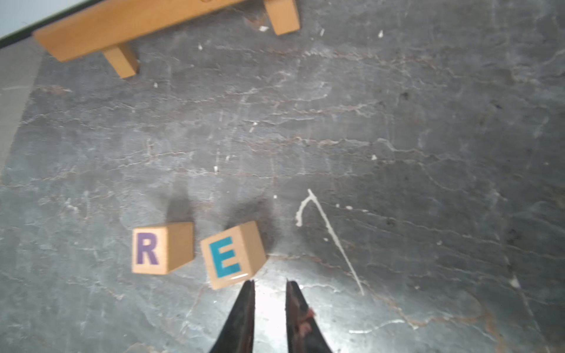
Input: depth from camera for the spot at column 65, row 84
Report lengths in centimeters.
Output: The depth is 21.9 cm.
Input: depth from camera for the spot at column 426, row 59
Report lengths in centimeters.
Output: The depth is 12.6 cm.
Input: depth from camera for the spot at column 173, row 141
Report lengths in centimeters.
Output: The depth is 17.4 cm.
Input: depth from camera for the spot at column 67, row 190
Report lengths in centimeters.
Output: The depth is 20.5 cm.
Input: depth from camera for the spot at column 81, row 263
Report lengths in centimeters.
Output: The depth is 19.1 cm.
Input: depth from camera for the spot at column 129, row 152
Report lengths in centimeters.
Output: The depth is 18.6 cm.
